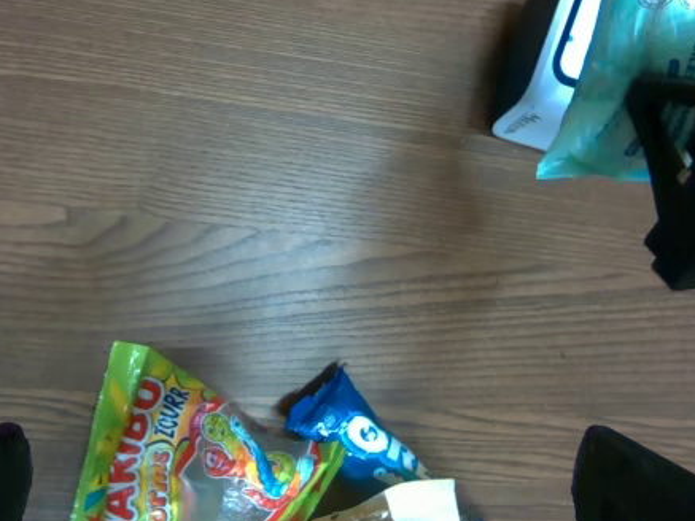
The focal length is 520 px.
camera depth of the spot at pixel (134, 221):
35 cm
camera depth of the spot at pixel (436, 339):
41 cm
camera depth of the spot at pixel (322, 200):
39 cm
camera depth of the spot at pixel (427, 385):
40 cm
